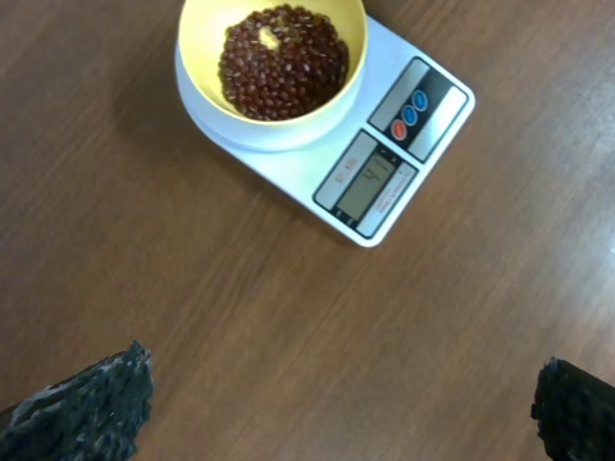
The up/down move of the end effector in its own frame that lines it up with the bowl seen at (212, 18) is 7.9 centimetres up.
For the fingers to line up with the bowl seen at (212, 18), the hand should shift 9.5 centimetres to the left.
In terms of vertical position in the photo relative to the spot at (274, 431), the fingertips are further up.
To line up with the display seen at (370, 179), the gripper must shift right.
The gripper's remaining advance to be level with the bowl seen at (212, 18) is 25.0 centimetres.
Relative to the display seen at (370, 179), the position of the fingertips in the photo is lower.
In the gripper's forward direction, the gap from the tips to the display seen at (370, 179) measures 23.3 centimetres.
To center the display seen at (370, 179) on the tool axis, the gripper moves 1.6 centimetres to the right and 3.3 centimetres down.
